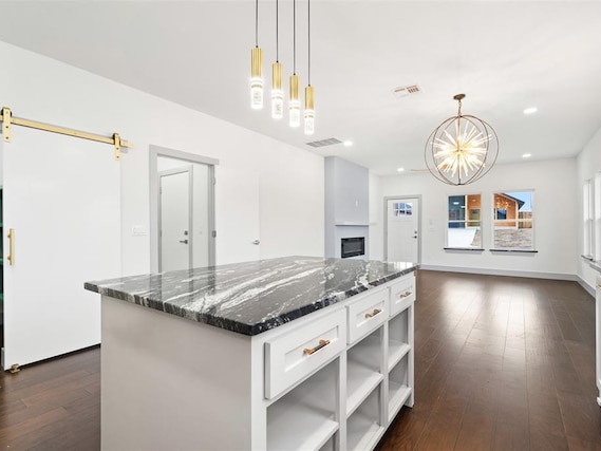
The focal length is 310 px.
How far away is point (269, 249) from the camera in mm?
5003

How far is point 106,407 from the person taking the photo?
137cm

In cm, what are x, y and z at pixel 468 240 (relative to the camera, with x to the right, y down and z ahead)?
(415, 37, 780)

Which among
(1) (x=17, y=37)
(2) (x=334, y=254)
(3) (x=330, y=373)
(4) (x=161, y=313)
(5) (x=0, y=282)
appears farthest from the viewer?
(2) (x=334, y=254)

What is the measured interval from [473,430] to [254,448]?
5.16ft

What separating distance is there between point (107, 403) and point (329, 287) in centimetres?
111

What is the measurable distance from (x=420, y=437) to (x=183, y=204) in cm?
406

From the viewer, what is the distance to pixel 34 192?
2.57 meters

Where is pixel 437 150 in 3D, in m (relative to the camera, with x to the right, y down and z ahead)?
(2.53, -1.39, 5.80)

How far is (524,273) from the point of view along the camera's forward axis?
713 centimetres

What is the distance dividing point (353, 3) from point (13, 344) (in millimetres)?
3617

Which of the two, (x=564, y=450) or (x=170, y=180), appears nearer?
(x=564, y=450)

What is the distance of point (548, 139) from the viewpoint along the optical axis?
5.29 m

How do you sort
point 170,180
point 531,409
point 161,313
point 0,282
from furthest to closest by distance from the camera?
point 170,180 > point 0,282 > point 531,409 > point 161,313

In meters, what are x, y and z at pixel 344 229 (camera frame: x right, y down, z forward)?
(0.94, 0.09, 6.68)

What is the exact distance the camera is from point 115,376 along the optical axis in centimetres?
131

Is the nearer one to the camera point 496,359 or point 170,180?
point 496,359

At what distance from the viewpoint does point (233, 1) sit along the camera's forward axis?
2.03 metres

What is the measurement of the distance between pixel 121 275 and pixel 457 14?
3643 millimetres

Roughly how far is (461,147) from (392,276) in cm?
245

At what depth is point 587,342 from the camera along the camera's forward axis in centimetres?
312

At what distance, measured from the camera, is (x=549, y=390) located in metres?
2.23

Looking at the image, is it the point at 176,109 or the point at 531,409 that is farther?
the point at 176,109
